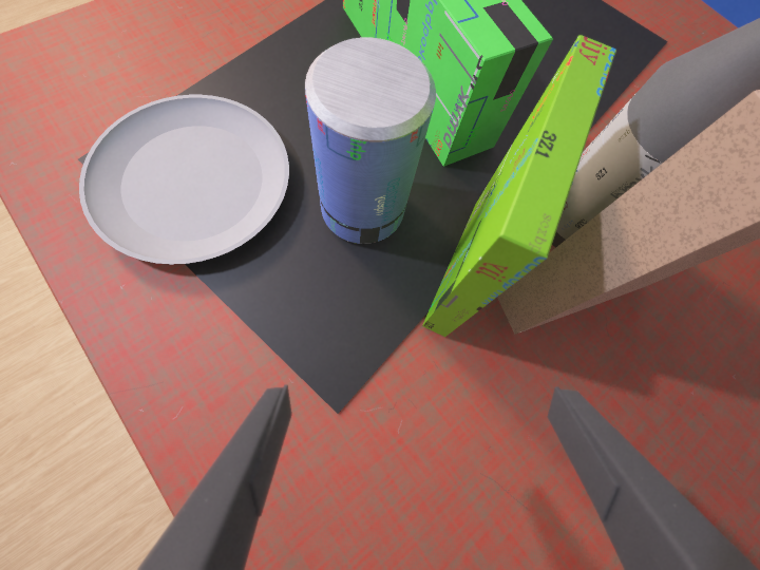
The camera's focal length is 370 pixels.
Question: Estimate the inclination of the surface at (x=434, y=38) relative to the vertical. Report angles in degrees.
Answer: 0 deg

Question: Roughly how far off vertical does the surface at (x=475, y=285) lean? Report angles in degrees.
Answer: 0 deg

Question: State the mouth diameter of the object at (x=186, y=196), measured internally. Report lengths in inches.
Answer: 5.7 inches

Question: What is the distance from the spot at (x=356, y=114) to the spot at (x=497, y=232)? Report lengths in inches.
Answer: 3.5 inches

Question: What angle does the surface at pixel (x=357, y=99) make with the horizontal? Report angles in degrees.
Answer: 0 deg

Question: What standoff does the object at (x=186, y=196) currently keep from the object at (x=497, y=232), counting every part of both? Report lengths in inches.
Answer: 5.3 inches

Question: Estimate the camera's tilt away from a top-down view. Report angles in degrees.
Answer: 20 deg

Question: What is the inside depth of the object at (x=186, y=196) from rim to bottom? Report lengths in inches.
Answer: 0.4 inches

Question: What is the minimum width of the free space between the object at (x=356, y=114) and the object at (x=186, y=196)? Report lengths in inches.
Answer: 1.0 inches

